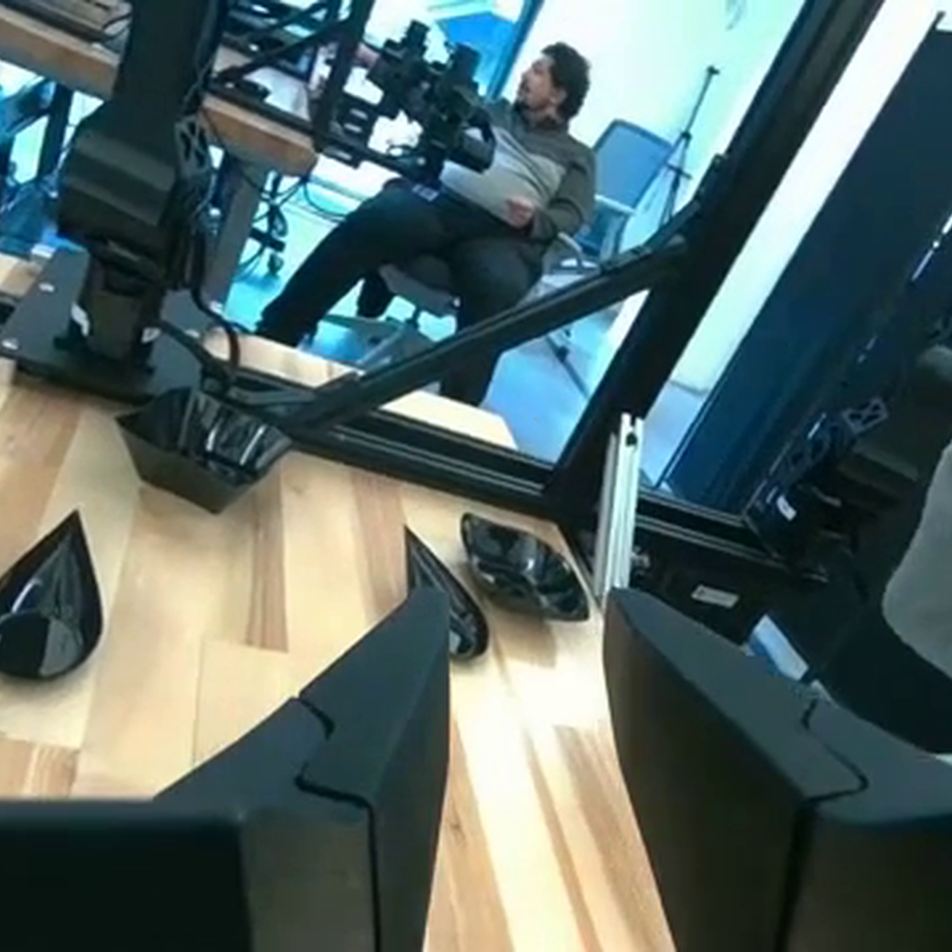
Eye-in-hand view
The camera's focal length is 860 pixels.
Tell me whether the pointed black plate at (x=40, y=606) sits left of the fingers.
yes
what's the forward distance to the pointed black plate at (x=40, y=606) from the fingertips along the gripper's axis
23.0 centimeters
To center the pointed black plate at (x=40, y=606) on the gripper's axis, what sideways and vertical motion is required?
18.9 centimeters left, then 12.0 centimeters down
